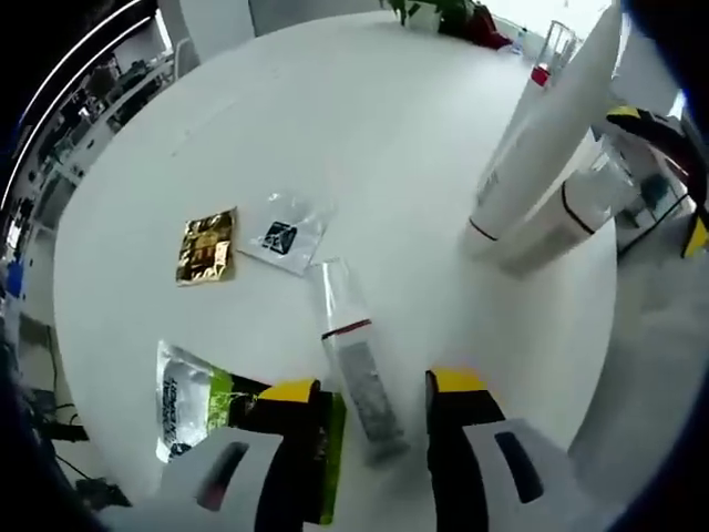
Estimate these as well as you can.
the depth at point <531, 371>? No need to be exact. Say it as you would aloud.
Thirteen centimetres.
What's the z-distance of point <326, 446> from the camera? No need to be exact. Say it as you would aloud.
Twelve centimetres.
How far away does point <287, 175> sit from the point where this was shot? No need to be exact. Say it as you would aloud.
Nineteen centimetres.
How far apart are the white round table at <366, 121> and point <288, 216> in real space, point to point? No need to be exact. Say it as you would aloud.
Fourteen centimetres.
